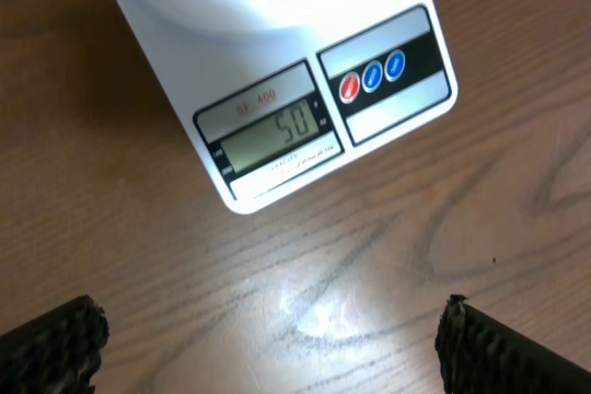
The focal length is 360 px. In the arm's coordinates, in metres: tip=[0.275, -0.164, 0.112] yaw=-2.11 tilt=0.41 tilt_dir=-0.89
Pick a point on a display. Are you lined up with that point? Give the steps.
Display: at (289, 127)
Where the gripper would land: (245, 239)
Error right in the image ~ 0.022 m
Error up in the image ~ 0.064 m
Image right, in the arm's axes = (cos(yaw), sin(yaw)) = (cos(-2.11), sin(-2.11)) = (-0.513, -0.858)
Image up, in the arm's axes = (-sin(yaw), cos(yaw)) = (0.858, -0.513)
Move = error right * image right + error up * image up = 0.022 * (-0.513, -0.858) + 0.064 * (0.858, -0.513) = (0.044, -0.052) m
Target = tip + move = (0.275, -0.164) + (0.044, -0.052) = (0.319, -0.216) m
Distance to move = sqrt(0.044**2 + (-0.052)**2) = 0.068 m
Lined up (within 0.02 m)? 0.068 >= 0.02, so no
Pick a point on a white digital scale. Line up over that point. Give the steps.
White digital scale: at (301, 80)
Where the gripper would land: (245, 239)
Error right in the image ~ 0.028 m
Error up in the image ~ 0.089 m
Image right, in the arm's axes = (cos(yaw), sin(yaw)) = (cos(-2.11), sin(-2.11)) = (-0.513, -0.858)
Image up, in the arm's axes = (-sin(yaw), cos(yaw)) = (0.858, -0.513)
Move = error right * image right + error up * image up = 0.028 * (-0.513, -0.858) + 0.089 * (0.858, -0.513) = (0.062, -0.070) m
Target = tip + move = (0.275, -0.164) + (0.062, -0.070) = (0.337, -0.234) m
Distance to move = sqrt(0.062**2 + (-0.070)**2) = 0.094 m
Lined up already (within 0.02 m)? 0.094 >= 0.02, so no
